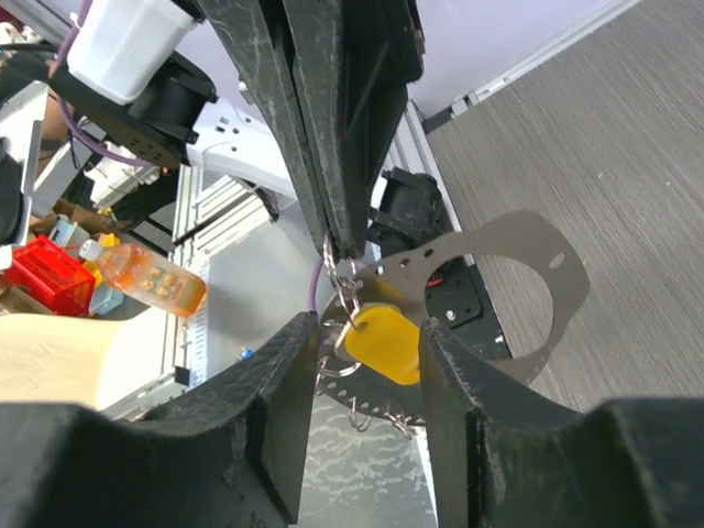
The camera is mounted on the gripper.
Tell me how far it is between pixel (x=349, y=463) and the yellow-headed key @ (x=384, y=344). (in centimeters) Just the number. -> 43.4
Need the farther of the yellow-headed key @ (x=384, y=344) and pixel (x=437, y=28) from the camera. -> pixel (x=437, y=28)
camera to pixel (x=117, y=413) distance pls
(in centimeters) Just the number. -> 82.8
